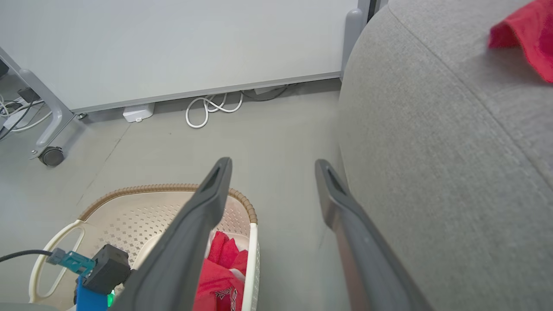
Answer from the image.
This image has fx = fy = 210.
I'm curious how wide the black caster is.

6.5 cm

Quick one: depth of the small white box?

72.6 cm

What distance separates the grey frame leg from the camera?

67.2 cm

